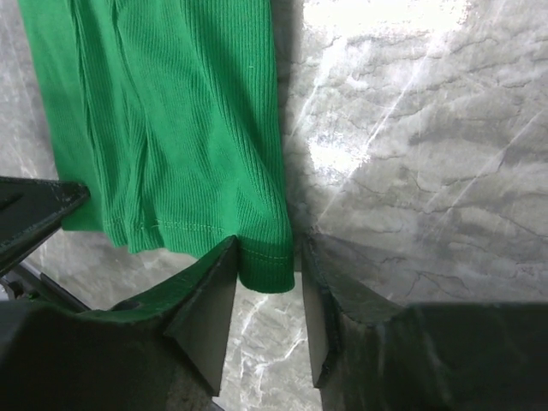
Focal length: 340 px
To grab the cloth at (172, 112), do I steer left or right? Answer: left
What's the approach distance from the fingertips to the cloth at (172, 112)? I need it in mm. Roughly is fine. Digits only. Answer: 54
